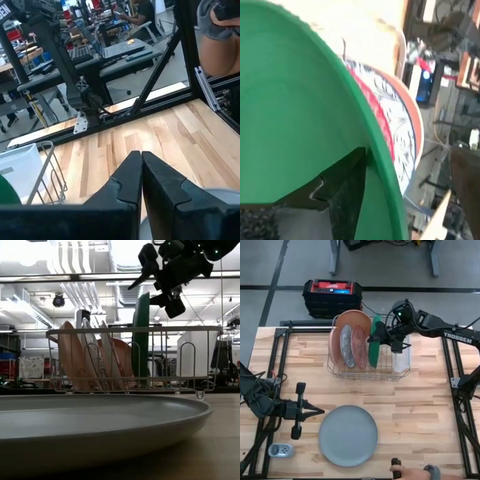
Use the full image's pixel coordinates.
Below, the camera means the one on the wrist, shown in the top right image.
Question: In gripper-forward terms, how far away is the dark green plate at 260,100 from the tips?
(1) 2.3 in
(2) 4.2 in
Answer: (1)

Question: What horizontal-and-vertical displacement aligns the gripper with the dark green plate at 260,100?
(1) right: 4.3 in, up: 0.5 in
(2) left: 4.3 in, up: 0.5 in
Answer: (2)

